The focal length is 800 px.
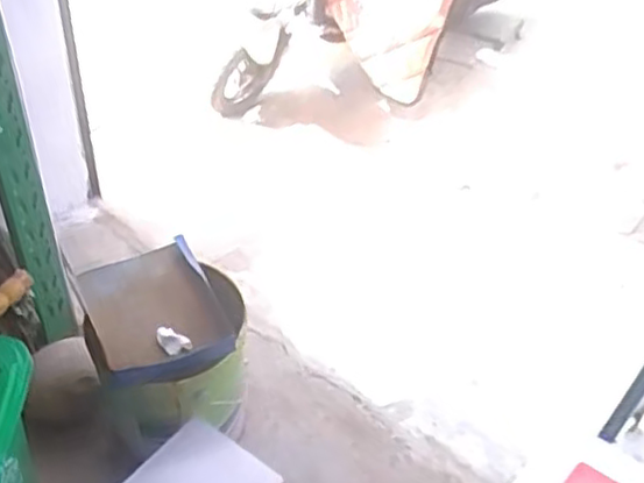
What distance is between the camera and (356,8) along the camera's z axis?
2735 millimetres

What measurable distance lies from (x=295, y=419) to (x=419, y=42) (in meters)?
1.48

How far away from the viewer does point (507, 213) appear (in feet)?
8.77

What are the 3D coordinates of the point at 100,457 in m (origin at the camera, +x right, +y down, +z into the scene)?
(-0.411, 0.406, 1.432)

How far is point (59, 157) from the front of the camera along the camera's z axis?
1.95 m

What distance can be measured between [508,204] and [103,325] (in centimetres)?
165.7

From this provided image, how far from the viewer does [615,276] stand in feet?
7.47

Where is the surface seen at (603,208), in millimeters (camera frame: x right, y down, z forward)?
(760, -82, 2501)

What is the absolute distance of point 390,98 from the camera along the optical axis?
111.22 inches

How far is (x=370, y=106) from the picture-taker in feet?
9.55

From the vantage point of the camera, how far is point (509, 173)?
2722 mm

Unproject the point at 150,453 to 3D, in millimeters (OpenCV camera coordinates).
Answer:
(-298, 372, 1361)

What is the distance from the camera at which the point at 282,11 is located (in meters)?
2.63

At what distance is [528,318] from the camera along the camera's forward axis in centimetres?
242.8

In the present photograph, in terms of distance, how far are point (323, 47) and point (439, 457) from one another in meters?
1.60
